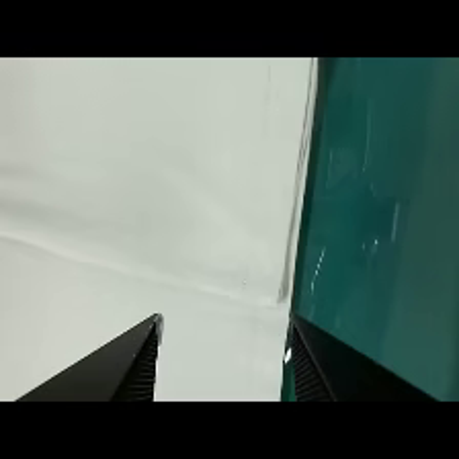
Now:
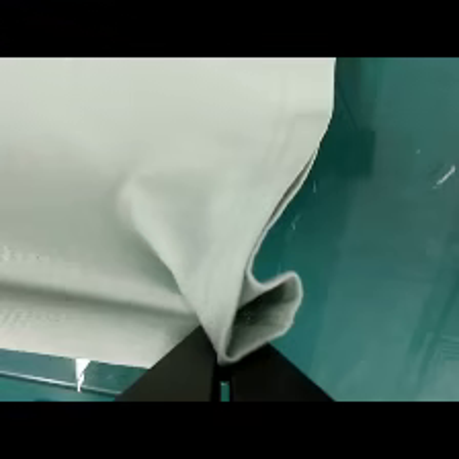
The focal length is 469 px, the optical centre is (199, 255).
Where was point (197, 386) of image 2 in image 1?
on the gripper
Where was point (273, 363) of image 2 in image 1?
on the gripper
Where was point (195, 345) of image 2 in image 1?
on the gripper
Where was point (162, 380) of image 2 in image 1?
on the gripper
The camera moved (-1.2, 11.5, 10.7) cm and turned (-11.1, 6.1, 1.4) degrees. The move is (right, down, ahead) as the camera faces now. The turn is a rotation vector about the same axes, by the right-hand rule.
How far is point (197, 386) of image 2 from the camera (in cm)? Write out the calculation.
Match in image 1: it moves with the camera, so can't triangulate
Depth: about 11.3 cm
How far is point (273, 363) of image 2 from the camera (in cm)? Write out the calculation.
Match in image 1: it moves with the camera, so can't triangulate
Depth: about 12.3 cm
